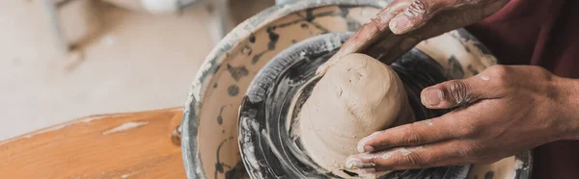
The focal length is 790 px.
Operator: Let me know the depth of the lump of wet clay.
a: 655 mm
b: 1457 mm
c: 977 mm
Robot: a
